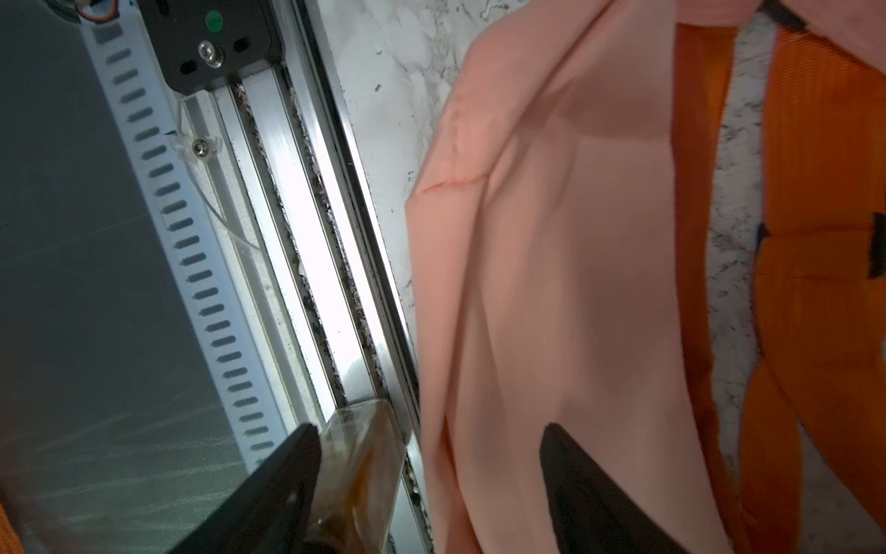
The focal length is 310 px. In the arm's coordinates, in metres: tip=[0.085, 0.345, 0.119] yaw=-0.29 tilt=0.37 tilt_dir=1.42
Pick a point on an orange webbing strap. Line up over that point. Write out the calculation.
Orange webbing strap: pixel (703, 51)
Going straight down, the gripper lands at: (435, 424)
Offset right in the image ≈ 0.130 m
Offset up in the image ≈ 0.145 m
Image right, in the arm's axes = (cos(yaw), sin(yaw)) = (cos(-0.29), sin(-0.29)) = (0.958, -0.286)
Image up, in the arm's axes = (-sin(yaw), cos(yaw)) = (0.286, 0.958)
Move = offset right × image right + offset up × image up = 0.130 × (0.958, -0.286) + 0.145 × (0.286, 0.958) = (0.166, 0.102) m
Goal = tip + move = (0.085, 0.345) + (0.166, 0.102) = (0.251, 0.447) m
Distance to move = √(0.166² + 0.102²) = 0.195 m
Lined up before the move (within 0.02 m)? 0.195 ≥ 0.02, so no
